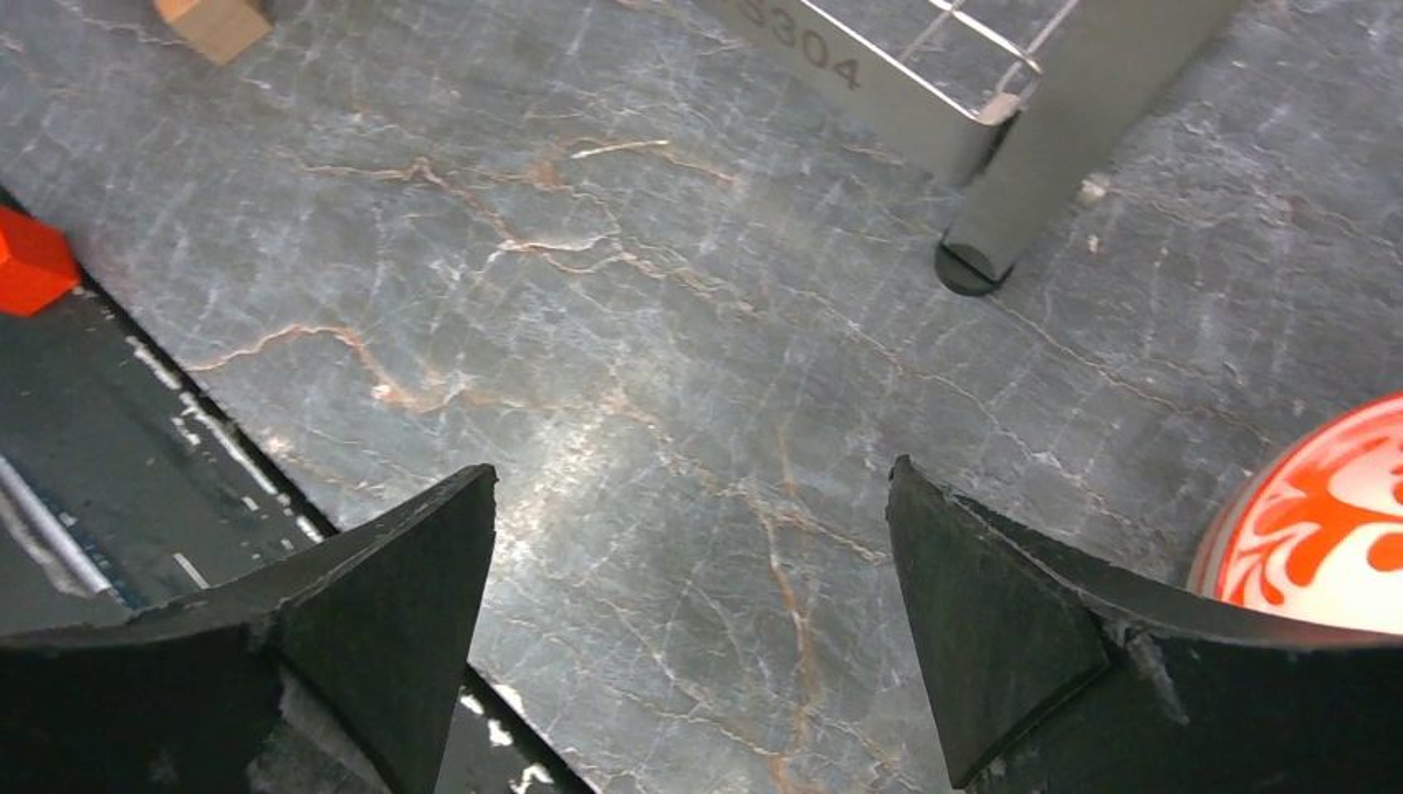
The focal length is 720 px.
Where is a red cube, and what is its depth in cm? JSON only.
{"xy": [37, 257], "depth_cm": 25.1}
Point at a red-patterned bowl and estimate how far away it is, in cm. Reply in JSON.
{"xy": [1297, 561], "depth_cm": 18.2}
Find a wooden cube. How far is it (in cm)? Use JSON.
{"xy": [220, 37], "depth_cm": 27.0}
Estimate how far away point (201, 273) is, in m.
0.26
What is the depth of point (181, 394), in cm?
25.2
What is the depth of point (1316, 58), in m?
0.22
